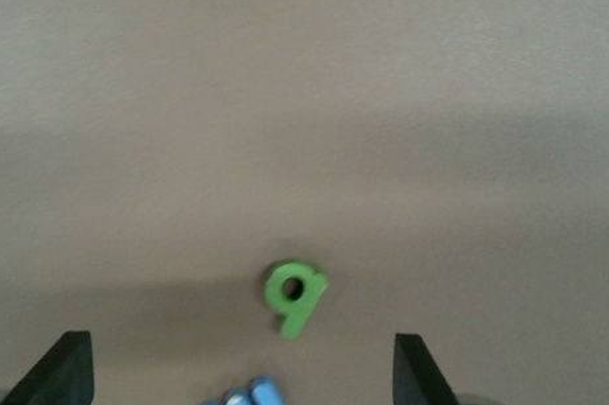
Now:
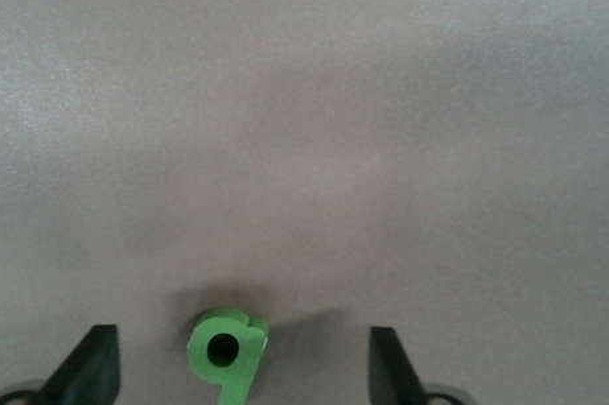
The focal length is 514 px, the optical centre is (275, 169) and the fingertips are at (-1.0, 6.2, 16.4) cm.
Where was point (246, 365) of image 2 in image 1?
[308, 302]
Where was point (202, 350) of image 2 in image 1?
[278, 286]
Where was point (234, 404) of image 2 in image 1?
[294, 330]
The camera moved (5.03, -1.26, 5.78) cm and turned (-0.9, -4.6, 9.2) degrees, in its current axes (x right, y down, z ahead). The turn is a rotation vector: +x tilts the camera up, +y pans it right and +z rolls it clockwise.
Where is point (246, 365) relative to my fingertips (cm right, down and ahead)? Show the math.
Match in image 1: (308, 302)
Lens distortion: small
With the camera's turn undone = (308, 302) rotated by (0.9, 4.6, -9.2) degrees = (370, 284)
Disparity in x = 370 - 246 = 124 px
Pixels from centre = 370 - 275 = 95 px
Depth = (focal length * move right - pixels from centre * move ahead) / disparity = (514 * 5.03 - 95 * 5.78) / 124 = (2585.42 - 549.1) / 124 = 2036.32 / 124 = 16.4 cm
Right of the camera = (x - centre x) * depth / focal length = (246 - 275) * 16.4 / 514 = -0.9 cm
Down from the camera = (y - centre y) * depth / focal length = (365 - 169) * 16.4 / 514 = 6.3 cm
Offset = (right, down, depth) - fingertips = (-0.9, 6.3, 16.4) - (-1.0, 6.2, 16.4) = (0.1, 0.1, 0.0) cm
If I closed now, would that point be between the fingertips? yes
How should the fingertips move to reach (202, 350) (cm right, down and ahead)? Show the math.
Match in image 1: (278, 286)
Lens distortion: small
With the camera's turn undone = (278, 286) rotated by (0.9, 4.6, -9.2) degrees = (337, 273)
Disparity in x = 337 - 202 = 135 px
Pixels from centre = 337 - 275 = 62 px
Depth = (focal length * move right - pixels from centre * move ahead) / disparity = (514 * 5.03 - 62 * 5.78) / 135 = (2585.42 - 358.36) / 135 = 2227.06 / 135 = 16.5 cm
Right of the camera = (x - centre x) * depth / focal length = (202 - 275) * 16.5 / 514 = -2.3 cm
Down from the camera = (y - centre y) * depth / focal length = (350 - 169) * 16.5 / 514 = 5.8 cm
Offset = (right, down, depth) - fingertips = (-2.3, 5.8, 16.5) - (-1.0, 6.2, 16.4) = (-1.3, -0.4, 0.1) cm
If I closed now, would that point be between the fingertips? yes
